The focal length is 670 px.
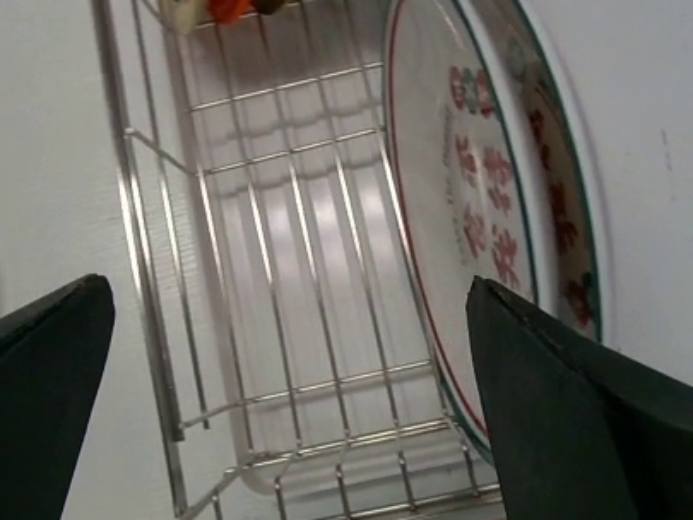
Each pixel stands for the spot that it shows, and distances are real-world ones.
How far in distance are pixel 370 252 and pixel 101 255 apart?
0.553 ft

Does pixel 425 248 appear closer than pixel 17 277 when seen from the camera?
Yes

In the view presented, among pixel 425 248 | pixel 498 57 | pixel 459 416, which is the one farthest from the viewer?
pixel 425 248

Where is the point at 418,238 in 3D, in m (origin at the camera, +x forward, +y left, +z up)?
(0.369, -0.039, 0.012)

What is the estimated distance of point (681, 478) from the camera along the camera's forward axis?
6.7 centimetres

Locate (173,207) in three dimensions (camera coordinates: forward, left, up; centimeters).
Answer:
(41.5, 10.9, 3.3)

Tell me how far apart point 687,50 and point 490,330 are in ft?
1.171

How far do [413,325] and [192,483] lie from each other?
0.521 feet

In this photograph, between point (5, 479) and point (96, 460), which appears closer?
point (5, 479)

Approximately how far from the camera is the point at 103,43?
278 mm

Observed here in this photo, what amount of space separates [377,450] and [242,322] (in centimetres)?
10.7

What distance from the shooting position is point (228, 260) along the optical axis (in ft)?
1.333

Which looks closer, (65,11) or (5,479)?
(5,479)

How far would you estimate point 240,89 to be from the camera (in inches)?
16.25

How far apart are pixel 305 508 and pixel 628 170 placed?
0.274 meters

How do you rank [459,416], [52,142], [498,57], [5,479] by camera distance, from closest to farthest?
[5,479] < [498,57] < [459,416] < [52,142]

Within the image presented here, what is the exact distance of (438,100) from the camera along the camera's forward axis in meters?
0.300

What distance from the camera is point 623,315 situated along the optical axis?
393 mm

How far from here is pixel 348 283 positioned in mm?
391

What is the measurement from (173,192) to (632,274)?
0.918 ft

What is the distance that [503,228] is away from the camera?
25.2 cm

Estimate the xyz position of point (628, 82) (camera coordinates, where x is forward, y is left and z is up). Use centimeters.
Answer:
(40.8, -17.2, 10.8)

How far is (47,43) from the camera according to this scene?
432mm
